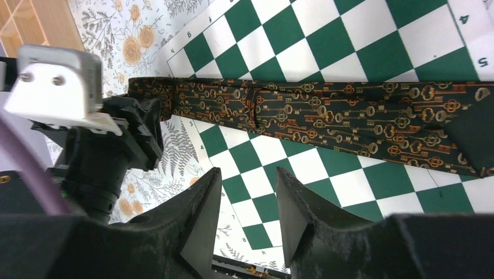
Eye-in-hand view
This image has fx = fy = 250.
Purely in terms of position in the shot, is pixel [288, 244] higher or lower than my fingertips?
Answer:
lower
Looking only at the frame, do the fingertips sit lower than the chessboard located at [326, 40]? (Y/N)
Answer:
Y
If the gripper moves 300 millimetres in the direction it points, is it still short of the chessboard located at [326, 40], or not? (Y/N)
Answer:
N
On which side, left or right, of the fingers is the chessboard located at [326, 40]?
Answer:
right
